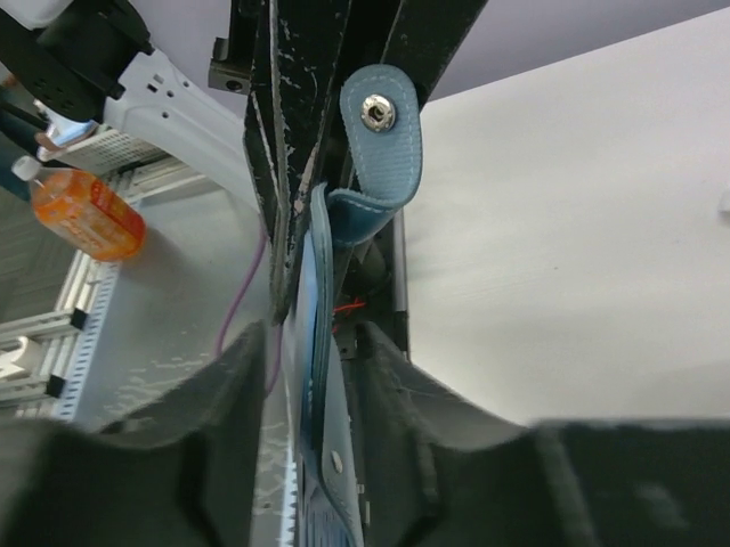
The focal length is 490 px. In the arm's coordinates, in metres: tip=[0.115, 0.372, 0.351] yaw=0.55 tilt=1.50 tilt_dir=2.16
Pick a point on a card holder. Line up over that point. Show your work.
Card holder: at (321, 291)
Spot straight below the gripper: (484, 508)
Error right in the picture ≈ 0.015 m, ignoring height (the point only appears left of the landing spot because of the viewpoint)
Error up in the picture ≈ -0.006 m, ignoring height (the point only appears above the landing spot because of the viewpoint)
Picture right, in the arm's axes = (cos(yaw), sin(yaw)) = (cos(0.55), sin(0.55)) = (0.853, 0.523)
Picture up, in the arm's axes = (-sin(yaw), cos(yaw)) = (-0.523, 0.853)
Move = error right × picture right + error up × picture up = 0.015 × (0.853, 0.523) + (-0.006) × (-0.523, 0.853) = (0.016, 0.003) m
New position = tip + move = (0.115, 0.372) + (0.016, 0.003) = (0.131, 0.375) m
Length of the move = √(0.016² + 0.003²) = 0.016 m
Lined up already (within 0.02 m)? 0.016 < 0.02, so yes
